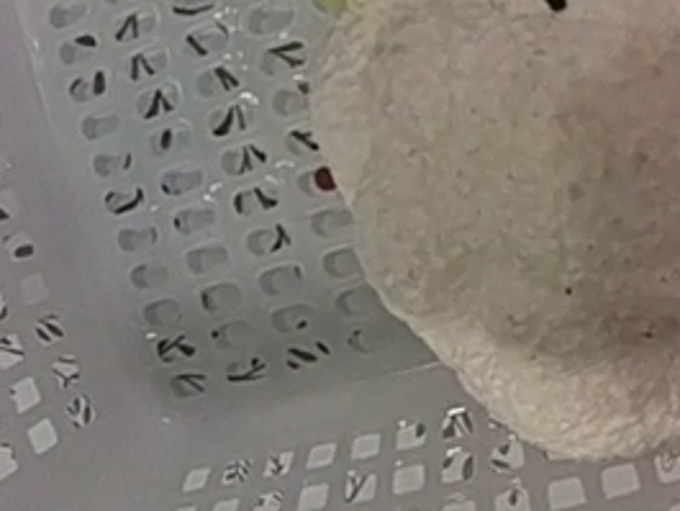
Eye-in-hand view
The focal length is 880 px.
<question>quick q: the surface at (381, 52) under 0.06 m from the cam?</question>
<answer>No.</answer>
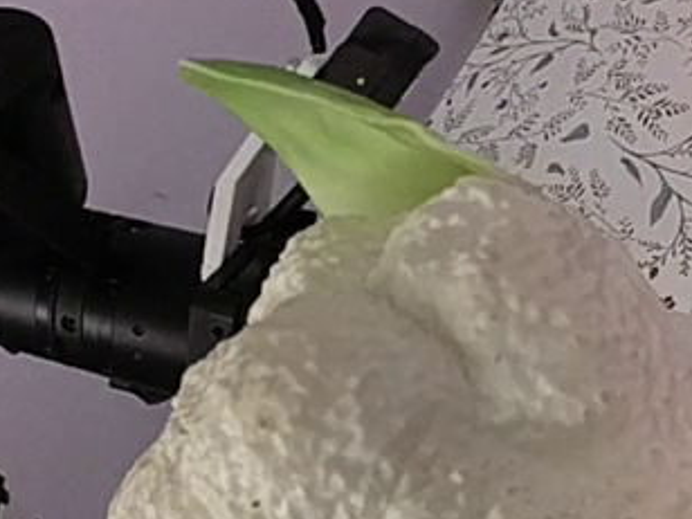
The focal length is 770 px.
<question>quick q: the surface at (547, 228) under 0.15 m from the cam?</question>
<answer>Yes.</answer>
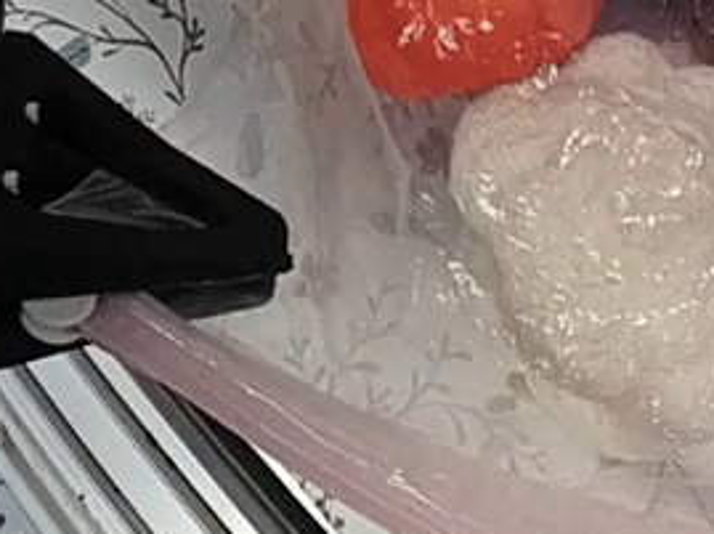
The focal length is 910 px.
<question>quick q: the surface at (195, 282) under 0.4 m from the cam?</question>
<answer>Yes.</answer>
